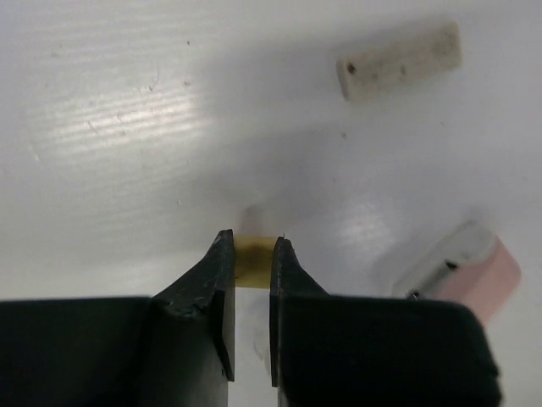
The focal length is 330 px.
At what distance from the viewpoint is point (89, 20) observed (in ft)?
0.449

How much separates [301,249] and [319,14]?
113mm

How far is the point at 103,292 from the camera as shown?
0.567 feet

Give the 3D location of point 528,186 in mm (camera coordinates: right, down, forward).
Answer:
(144, -11, 184)

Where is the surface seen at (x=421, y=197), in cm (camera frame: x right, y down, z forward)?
(8.1, -0.5, 17.8)

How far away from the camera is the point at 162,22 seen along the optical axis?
0.460ft

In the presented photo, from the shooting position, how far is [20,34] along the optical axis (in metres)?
0.136

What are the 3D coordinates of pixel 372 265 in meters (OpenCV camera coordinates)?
(0.057, 0.033, 0.187)

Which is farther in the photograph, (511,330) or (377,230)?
(511,330)

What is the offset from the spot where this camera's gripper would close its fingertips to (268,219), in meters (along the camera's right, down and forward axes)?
(0.005, -0.010, 0.022)

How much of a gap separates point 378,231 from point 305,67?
9.3 cm

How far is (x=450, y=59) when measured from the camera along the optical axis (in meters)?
0.150

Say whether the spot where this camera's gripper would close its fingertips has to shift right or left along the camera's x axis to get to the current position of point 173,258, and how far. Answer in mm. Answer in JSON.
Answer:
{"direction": "left", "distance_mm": 44}

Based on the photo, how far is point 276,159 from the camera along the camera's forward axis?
0.163 metres

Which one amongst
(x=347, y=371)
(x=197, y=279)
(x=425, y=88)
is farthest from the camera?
(x=425, y=88)

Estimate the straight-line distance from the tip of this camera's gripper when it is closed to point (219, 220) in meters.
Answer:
0.029

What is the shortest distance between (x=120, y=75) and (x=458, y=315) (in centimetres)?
15.5

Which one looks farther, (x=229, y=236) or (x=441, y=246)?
(x=441, y=246)

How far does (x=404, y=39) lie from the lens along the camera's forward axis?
0.478 ft

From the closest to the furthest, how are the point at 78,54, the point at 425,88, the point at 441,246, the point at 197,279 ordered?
the point at 197,279, the point at 78,54, the point at 425,88, the point at 441,246

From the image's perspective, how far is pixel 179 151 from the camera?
0.514ft

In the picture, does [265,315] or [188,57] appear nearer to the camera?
[188,57]

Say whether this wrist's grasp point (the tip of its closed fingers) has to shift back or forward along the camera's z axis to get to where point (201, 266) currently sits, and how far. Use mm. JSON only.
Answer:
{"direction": "back", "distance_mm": 46}

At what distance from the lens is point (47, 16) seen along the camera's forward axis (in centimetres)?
13.5

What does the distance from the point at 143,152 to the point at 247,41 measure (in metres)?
0.069

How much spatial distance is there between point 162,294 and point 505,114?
0.186 metres

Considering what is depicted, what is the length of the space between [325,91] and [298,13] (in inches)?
1.40
